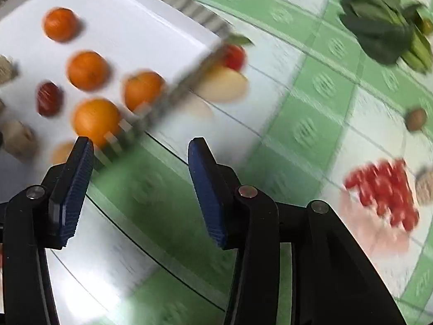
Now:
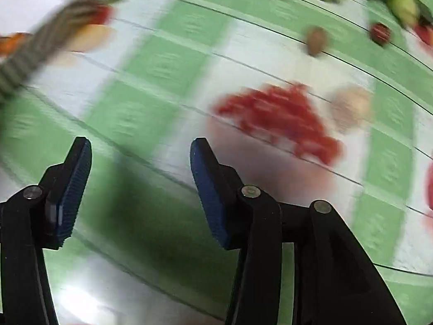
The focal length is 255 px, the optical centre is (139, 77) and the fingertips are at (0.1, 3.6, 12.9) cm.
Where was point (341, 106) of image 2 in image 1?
[426, 183]
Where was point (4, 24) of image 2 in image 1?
[108, 45]
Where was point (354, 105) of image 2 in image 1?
out of view
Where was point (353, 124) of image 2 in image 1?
[429, 198]
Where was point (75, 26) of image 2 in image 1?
[209, 69]
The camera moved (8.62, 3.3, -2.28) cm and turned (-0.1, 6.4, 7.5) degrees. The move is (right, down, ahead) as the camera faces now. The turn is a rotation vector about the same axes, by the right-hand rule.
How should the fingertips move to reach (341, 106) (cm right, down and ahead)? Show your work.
Match in image 1: (426, 183)
Lens distortion: too large to triangulate
Depth ≈ 12.5 cm
Right of the camera ≈ 13.0 cm
Down from the camera ≈ 1.9 cm
From the fingertips = (right, down, depth) - fingertips = (13.0, 1.9, 12.5) - (0.1, 3.6, 12.9) = (12.9, -1.7, -0.4) cm
Between the fingers? no
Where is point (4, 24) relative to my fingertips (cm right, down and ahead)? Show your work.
Match in image 1: (108, 45)
Lens distortion: too large to triangulate
Depth ≈ 24.2 cm
Right of the camera ≈ -14.4 cm
Down from the camera ≈ -5.7 cm
From the fingertips = (right, down, depth) - fingertips = (-14.4, -5.7, 24.2) - (0.1, 3.6, 12.9) = (-14.5, -9.3, 11.3) cm
Between the fingers? no
